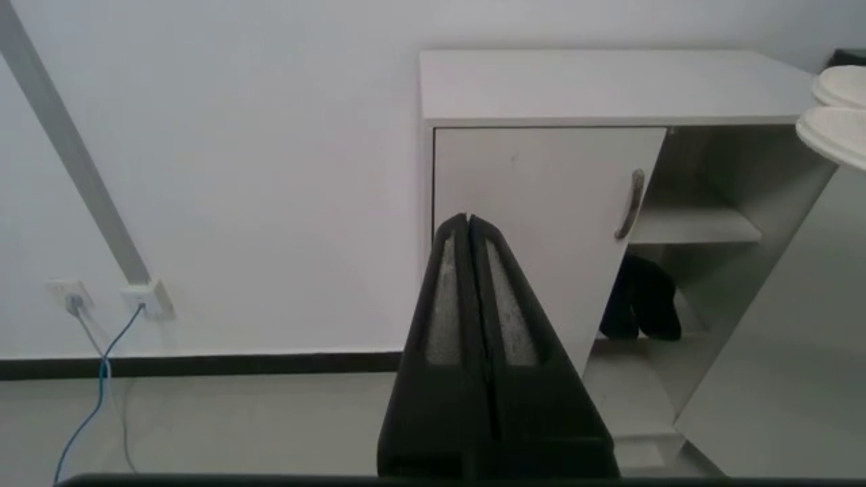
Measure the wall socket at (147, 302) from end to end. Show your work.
Real size: about 7.7 cm
Endpoints: (128, 307), (168, 298)
Apparent size = sqrt((168 - 128)^2 + (307 - 298)^2) = 41 px
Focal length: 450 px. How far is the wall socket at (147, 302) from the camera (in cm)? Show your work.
Depth = focal length * real size / apparent size = 450 * 7.7 / 41 = 84.5 cm
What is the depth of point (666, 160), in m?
0.721
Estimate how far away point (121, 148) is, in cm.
66.8
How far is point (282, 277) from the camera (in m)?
0.842
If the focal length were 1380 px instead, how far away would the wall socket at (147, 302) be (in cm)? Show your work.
Depth = focal length * real size / apparent size = 1380 * 7.7 / 41 = 259.2 cm
